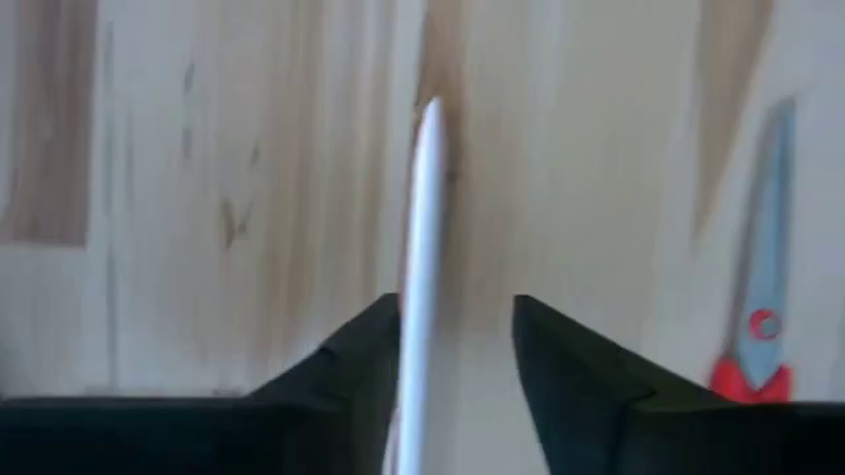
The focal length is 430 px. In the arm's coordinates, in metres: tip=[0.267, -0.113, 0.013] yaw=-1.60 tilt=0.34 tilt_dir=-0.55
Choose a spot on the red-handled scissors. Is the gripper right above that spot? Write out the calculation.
Red-handled scissors: at (753, 375)
Going straight down, the gripper lands at: (447, 300)
Gap right in the picture ≈ 0.117 m
Gap up in the picture ≈ -0.034 m
Picture right, in the arm's axes = (cos(yaw), sin(yaw)) = (cos(-1.60), sin(-1.60)) = (-0.029, -1.000)
Picture up, in the arm's axes = (-sin(yaw), cos(yaw)) = (1.000, -0.029)
Move = gap right × picture right + gap up × picture up = 0.117 × (-0.029, -1.000) + (-0.034) × (1.000, -0.029) = (-0.037, -0.116) m
Goal = tip + move = (0.267, -0.113) + (-0.037, -0.116) = (0.230, -0.229) m
Distance to move = √((-0.037)² + (-0.116)²) = 0.122 m
Lined up (within 0.02 m)? 0.122 ≥ 0.02, so no
